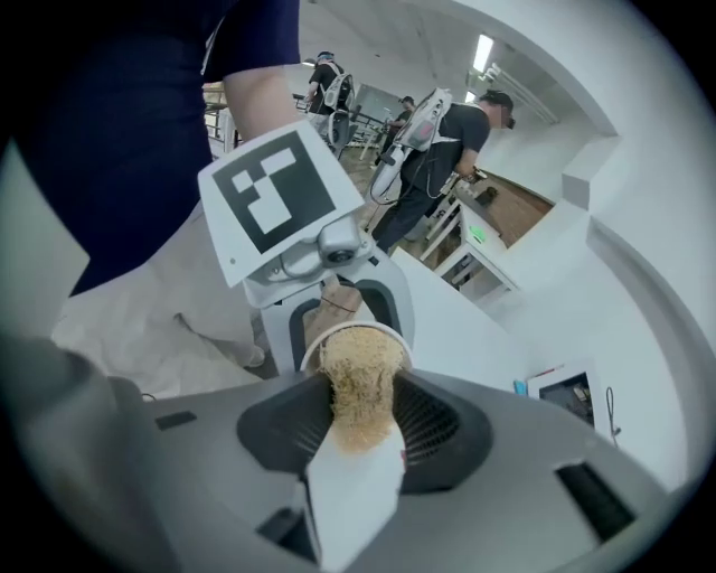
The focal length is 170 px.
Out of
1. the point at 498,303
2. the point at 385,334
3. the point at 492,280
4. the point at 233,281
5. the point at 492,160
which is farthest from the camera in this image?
the point at 492,160

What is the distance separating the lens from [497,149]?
2.704m

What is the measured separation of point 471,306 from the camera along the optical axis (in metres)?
0.499

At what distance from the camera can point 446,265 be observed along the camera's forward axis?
3.467 ft

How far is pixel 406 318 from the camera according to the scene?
0.489 ft

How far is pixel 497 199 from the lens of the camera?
7.520ft

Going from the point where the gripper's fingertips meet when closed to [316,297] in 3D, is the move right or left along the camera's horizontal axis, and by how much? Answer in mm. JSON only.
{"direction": "left", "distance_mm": 30}

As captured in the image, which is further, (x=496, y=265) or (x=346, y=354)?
(x=496, y=265)

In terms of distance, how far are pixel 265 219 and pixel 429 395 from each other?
0.404ft

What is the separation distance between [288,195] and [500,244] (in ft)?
5.693

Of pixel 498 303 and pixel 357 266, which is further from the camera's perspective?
pixel 498 303

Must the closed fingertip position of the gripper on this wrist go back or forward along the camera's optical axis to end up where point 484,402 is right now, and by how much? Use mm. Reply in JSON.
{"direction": "back", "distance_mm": 56}

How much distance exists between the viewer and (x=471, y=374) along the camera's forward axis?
34.3 centimetres

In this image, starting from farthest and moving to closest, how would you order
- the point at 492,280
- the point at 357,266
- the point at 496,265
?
the point at 492,280, the point at 496,265, the point at 357,266

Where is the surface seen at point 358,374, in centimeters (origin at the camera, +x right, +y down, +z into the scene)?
(-0.3, 5.6, 9.6)

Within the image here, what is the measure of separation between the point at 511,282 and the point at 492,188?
2831mm

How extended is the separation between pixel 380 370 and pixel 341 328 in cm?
3.7

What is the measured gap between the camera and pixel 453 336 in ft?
1.288

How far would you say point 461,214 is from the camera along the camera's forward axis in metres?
1.269

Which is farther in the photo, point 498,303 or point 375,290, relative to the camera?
point 498,303

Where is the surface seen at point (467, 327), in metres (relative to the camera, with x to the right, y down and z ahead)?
(0.299, 0.126, 0.432)

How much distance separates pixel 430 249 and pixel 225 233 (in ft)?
6.275

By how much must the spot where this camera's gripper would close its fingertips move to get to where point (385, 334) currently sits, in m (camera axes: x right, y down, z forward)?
(0.022, -0.019, 0.003)

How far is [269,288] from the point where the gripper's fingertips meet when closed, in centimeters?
7.9

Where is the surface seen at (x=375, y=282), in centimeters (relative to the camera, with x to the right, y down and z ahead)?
(1.0, -0.1, 14.0)

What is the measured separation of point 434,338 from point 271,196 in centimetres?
39.9

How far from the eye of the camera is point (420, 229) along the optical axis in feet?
7.331
